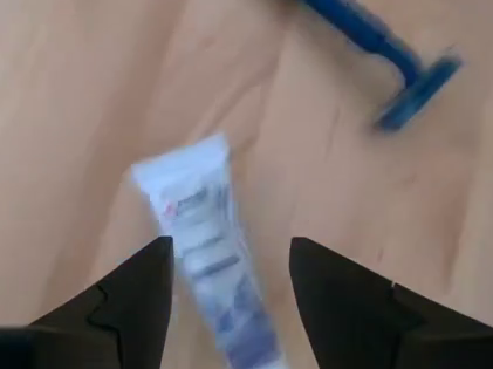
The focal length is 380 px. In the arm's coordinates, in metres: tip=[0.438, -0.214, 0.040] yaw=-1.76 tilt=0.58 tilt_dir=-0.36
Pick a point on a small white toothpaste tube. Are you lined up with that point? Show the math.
Small white toothpaste tube: pixel (214, 274)
Where the gripper would land: (219, 260)
Gap right in the image: about -0.002 m
Gap up in the image: about -0.005 m
Image right, in the arm's axes = (cos(yaw), sin(yaw)) = (cos(-1.76), sin(-1.76)) = (-0.188, -0.982)
Image up, in the arm's axes = (-sin(yaw), cos(yaw)) = (0.982, -0.188)
Move = gap right * image right + gap up * image up = -0.002 * (-0.188, -0.982) + (-0.005) * (0.982, -0.188) = (-0.005, 0.003) m
New position = tip + move = (0.438, -0.214) + (-0.005, 0.003) = (0.433, -0.211) m
Distance to move = sqrt((-0.005)^2 + 0.003^2) = 0.006 m
Lined up (within 0.02 m)? 0.006 < 0.02, so yes
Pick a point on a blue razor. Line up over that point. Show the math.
Blue razor: pixel (363, 41)
Where the gripper would land: (219, 260)
Gap right in the image: about 0.055 m
Gap up in the image: about 0.082 m
Image right, in the arm's axes = (cos(yaw), sin(yaw)) = (cos(-1.76), sin(-1.76)) = (-0.188, -0.982)
Image up, in the arm's axes = (-sin(yaw), cos(yaw)) = (0.982, -0.188)
Move = gap right * image right + gap up * image up = 0.055 * (-0.188, -0.982) + 0.082 * (0.982, -0.188) = (0.070, -0.069) m
New position = tip + move = (0.438, -0.214) + (0.070, -0.069) = (0.508, -0.283) m
Distance to move = sqrt(0.070^2 + (-0.069)^2) = 0.098 m
Lined up before moving (within 0.02 m)? 0.098 >= 0.02, so no
